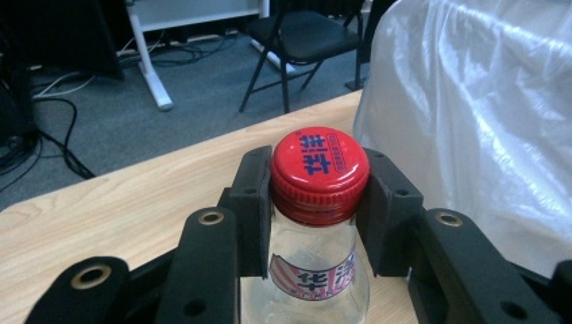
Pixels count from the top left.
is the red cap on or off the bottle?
the red cap is on the bottle.
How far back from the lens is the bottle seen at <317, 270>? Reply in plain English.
I'd estimate 9.5 centimeters.
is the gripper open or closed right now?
it's partly open, with its fingers on either side of the bottle's cap.
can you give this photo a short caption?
a black gripper reaches around a clear bottle on a light wooden table in an office-like room.
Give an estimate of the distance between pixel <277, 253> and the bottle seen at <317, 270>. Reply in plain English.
About 1.4 centimeters apart.
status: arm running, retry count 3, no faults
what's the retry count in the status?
the retry count is 3.
